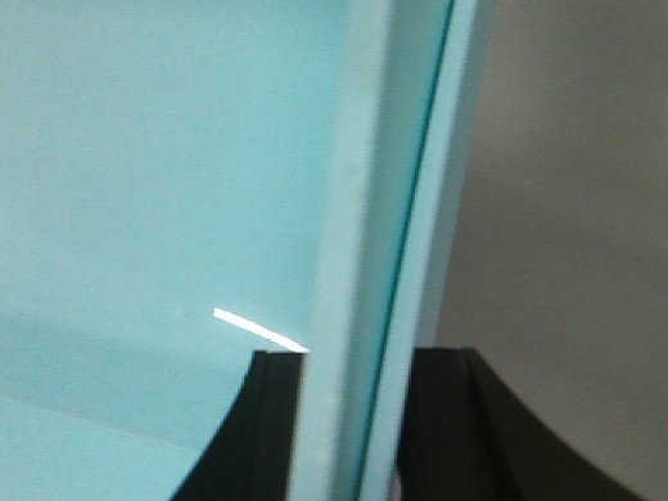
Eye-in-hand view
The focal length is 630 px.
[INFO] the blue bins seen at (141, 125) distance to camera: 197 millimetres.
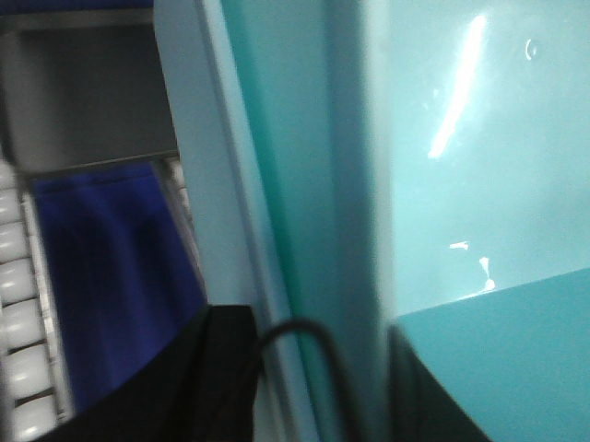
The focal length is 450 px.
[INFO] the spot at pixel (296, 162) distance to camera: 99 millimetres.
